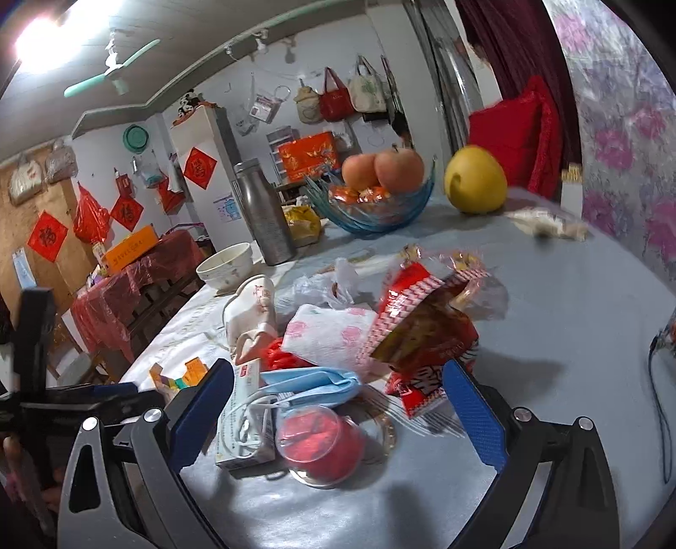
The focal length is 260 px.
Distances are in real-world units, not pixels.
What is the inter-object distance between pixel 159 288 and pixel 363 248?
1.540 metres

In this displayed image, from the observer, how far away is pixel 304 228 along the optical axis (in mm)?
518

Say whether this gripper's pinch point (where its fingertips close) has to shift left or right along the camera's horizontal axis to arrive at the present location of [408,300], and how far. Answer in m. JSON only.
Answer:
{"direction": "right", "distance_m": 0.031}

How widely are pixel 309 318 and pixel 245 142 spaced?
8.368 ft

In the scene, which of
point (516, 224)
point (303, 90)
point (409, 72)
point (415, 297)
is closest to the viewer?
point (415, 297)

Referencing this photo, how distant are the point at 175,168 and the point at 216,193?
0.685 m

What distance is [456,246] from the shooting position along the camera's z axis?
340mm

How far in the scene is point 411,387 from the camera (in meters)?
0.153

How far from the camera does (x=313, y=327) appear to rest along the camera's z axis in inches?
7.89

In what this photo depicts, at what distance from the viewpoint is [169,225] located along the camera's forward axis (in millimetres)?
2405

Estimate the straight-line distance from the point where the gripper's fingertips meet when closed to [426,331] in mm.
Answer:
47

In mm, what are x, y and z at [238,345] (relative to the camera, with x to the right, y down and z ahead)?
(-93, 53, 222)

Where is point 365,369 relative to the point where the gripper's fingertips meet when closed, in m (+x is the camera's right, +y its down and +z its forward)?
(0.018, 0.026, 0.062)

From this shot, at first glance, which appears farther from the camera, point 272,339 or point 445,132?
point 445,132

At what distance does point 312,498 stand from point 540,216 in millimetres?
440

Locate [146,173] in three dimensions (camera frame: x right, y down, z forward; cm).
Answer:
(-207.7, -122.5, 201.5)

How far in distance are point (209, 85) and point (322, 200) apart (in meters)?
2.647

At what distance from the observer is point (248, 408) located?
15.7cm

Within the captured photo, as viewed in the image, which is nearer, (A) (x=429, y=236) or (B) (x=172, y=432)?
(B) (x=172, y=432)

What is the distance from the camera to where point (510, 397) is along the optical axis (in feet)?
0.439

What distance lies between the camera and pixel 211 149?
188.0cm

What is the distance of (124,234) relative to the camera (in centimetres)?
181.0

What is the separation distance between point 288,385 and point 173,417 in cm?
10.4

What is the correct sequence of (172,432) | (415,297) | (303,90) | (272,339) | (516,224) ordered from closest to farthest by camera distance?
(172,432) → (415,297) → (272,339) → (516,224) → (303,90)

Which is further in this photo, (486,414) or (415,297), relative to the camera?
(415,297)

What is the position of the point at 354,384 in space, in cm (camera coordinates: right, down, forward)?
(1.0, 6.3, 16.2)

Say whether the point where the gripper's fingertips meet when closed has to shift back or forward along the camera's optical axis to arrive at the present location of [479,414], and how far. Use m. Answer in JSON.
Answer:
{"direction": "back", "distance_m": 0.054}
